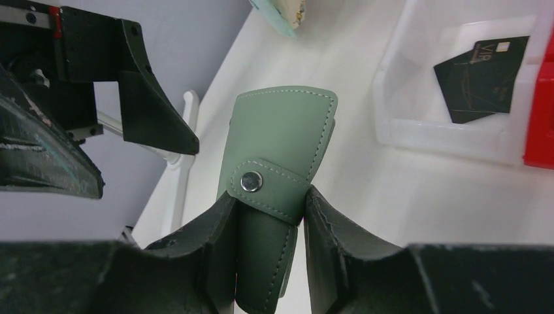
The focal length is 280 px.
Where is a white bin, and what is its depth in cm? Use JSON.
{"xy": [441, 26], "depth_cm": 32.7}
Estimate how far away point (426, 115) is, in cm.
30.5
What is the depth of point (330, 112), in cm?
13.0
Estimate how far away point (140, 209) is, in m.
0.680
